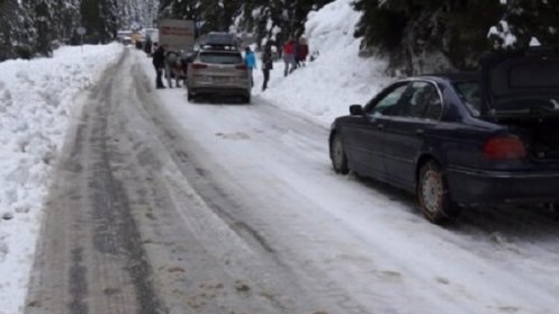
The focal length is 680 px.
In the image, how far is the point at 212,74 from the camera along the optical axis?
20.9m

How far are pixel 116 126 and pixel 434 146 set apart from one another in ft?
31.4

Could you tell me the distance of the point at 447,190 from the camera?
23.2 feet

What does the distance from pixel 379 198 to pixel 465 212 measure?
3.84ft

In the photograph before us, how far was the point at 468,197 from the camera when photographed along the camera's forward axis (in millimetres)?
6724

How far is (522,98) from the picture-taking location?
272 inches

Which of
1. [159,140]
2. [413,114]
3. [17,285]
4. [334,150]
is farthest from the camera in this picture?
[159,140]

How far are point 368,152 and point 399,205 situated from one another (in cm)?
108

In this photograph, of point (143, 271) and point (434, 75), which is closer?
point (143, 271)

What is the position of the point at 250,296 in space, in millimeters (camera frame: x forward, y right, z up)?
(5354, -222, -1075)

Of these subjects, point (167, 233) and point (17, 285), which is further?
point (167, 233)

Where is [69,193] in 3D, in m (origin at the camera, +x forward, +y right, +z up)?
(8.86, -2.67, -0.45)

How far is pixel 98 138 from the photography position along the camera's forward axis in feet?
44.0

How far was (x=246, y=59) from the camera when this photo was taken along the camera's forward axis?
25.7m

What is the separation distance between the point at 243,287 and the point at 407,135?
10.6 feet

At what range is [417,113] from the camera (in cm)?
796

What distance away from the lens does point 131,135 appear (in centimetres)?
1395

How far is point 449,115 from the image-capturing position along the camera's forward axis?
7218mm

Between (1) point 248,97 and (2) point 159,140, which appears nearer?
(2) point 159,140

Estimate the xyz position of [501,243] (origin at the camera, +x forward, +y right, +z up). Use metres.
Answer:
(6.56, 2.15, -0.84)

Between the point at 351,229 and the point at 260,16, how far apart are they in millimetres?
29590

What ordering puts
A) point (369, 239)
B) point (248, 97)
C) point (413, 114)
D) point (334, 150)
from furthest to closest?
1. point (248, 97)
2. point (334, 150)
3. point (413, 114)
4. point (369, 239)

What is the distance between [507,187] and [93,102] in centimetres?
1552
